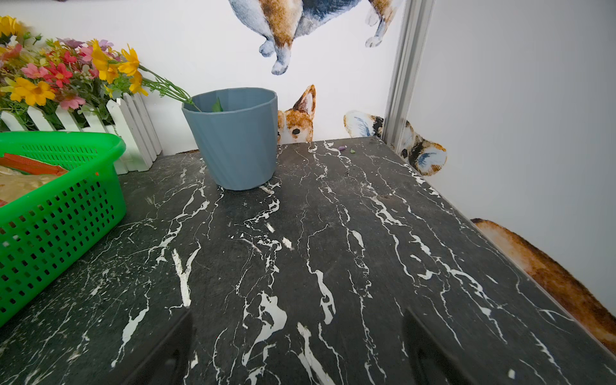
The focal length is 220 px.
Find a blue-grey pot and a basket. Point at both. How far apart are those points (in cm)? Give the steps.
Blue-grey pot: at (236, 143), depth ≈ 28.9 cm
Basket: at (50, 217), depth ≈ 21.4 cm
Difference in the image plane ≈ 18.4 cm
Depth difference = 28.9 − 21.4 = 7.5 cm
Total distance = √(difference in the image plane² + depth difference²) = √(18.4² + 7.5²) = 19.9 cm
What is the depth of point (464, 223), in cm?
27.7
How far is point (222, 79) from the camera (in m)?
0.45
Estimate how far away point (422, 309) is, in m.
0.20
